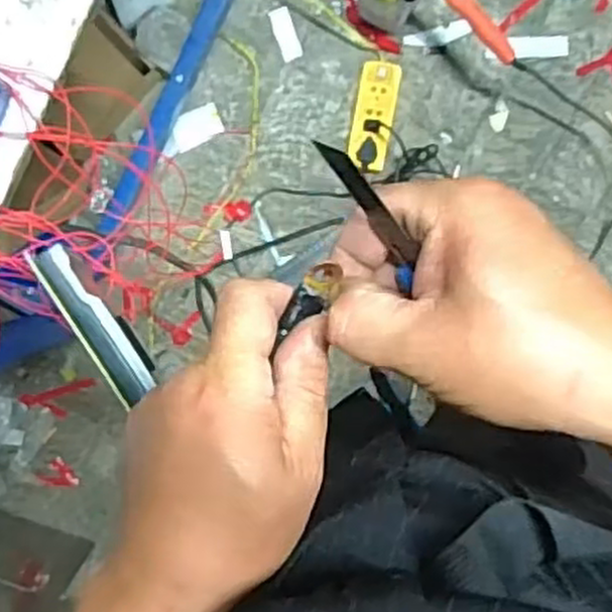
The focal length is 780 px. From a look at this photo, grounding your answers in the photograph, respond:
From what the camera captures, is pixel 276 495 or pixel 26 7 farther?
pixel 26 7

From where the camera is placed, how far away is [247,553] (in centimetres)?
30.6

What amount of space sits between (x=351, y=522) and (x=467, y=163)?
3.639 ft

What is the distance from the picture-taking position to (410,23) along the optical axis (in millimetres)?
1318

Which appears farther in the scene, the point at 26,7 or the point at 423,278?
the point at 26,7

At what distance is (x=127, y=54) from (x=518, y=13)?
2.051 ft

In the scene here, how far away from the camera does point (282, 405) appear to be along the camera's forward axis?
12.61 inches

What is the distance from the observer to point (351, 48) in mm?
1332

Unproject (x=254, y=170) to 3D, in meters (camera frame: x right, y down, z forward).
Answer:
(-0.095, -0.230, 1.363)

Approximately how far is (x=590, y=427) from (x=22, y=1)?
1.820 feet

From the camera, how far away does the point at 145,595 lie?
302 mm

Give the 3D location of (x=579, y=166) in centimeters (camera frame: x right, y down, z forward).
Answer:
(43.3, -22.1, 136.6)

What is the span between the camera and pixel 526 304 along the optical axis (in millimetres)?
280

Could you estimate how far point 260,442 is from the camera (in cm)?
30.5

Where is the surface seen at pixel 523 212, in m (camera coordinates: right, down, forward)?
(0.076, -0.033, 0.298)

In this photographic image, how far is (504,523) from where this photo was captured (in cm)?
29.8

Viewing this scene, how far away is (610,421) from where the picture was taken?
0.274 metres

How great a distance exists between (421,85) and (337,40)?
15.7 cm

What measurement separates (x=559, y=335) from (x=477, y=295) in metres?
0.029

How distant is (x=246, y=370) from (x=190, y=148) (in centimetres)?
110.4
